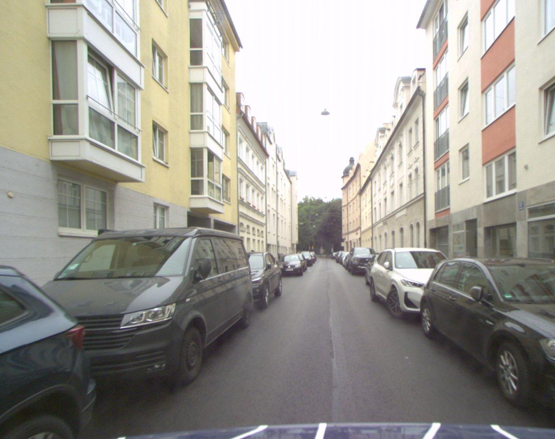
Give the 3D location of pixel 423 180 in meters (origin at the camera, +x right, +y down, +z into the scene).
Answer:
(8.87, -2.35, 19.55)

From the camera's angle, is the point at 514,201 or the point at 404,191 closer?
the point at 514,201

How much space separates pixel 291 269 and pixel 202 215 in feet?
26.0

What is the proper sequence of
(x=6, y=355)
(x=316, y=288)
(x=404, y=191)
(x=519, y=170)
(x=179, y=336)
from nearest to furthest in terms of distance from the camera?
(x=6, y=355) → (x=179, y=336) → (x=519, y=170) → (x=316, y=288) → (x=404, y=191)

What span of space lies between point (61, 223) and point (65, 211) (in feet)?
0.99

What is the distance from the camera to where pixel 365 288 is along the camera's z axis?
13918 millimetres

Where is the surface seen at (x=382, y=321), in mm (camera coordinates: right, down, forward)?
(2462, 2368, 7387)

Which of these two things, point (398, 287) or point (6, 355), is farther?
point (398, 287)

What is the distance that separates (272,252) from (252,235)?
32.8 feet

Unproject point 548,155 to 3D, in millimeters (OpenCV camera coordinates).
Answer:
(7163, -1710, 8195)

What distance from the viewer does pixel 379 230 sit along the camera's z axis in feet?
122

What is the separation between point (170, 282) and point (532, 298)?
16.5 ft

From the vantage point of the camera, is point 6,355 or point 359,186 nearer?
point 6,355

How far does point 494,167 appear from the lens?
36.4 ft

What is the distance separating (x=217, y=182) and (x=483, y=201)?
11308mm

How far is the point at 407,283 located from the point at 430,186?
1329cm

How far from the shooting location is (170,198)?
42.8 ft

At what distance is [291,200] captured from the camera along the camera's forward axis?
55.1 m

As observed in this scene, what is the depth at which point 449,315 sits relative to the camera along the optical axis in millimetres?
4249

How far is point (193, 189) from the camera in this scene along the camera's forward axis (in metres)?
15.2

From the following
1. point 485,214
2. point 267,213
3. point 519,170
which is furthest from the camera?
point 267,213

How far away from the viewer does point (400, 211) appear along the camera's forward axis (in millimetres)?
25741

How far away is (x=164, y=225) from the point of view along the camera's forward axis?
41.8 feet
